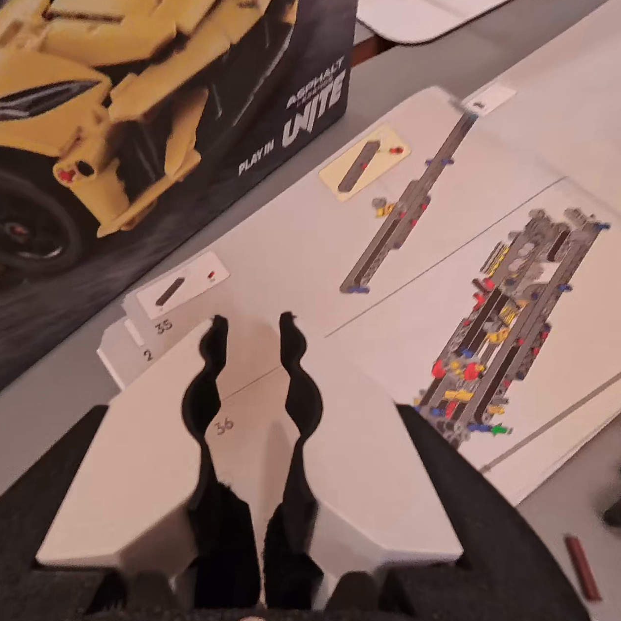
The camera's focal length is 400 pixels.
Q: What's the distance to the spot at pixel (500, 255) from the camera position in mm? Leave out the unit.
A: 234
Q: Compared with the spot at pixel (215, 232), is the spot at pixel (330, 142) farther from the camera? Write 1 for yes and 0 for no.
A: 1
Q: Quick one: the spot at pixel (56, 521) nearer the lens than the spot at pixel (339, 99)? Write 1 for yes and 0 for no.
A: 1
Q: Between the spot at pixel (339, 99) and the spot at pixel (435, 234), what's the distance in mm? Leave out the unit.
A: 118
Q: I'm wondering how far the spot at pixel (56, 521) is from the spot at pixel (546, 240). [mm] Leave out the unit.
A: 252
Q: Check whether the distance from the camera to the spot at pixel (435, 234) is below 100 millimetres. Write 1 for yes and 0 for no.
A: 0
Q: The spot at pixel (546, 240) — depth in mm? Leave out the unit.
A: 236
